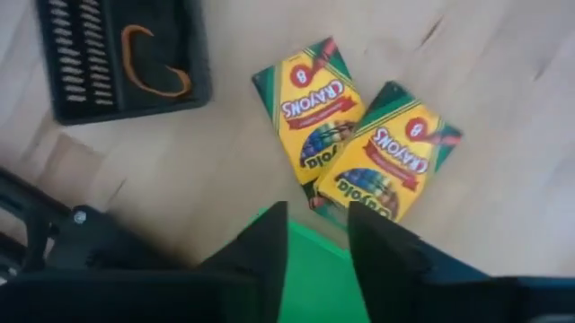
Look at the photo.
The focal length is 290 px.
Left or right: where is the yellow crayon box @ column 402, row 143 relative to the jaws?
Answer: right
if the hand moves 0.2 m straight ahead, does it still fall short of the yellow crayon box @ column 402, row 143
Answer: no
